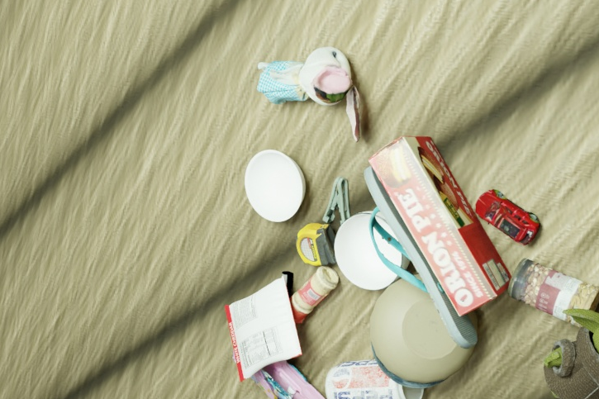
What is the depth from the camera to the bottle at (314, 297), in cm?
118.8
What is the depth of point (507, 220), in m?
0.98
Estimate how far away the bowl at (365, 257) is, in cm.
109.2
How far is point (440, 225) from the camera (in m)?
0.97
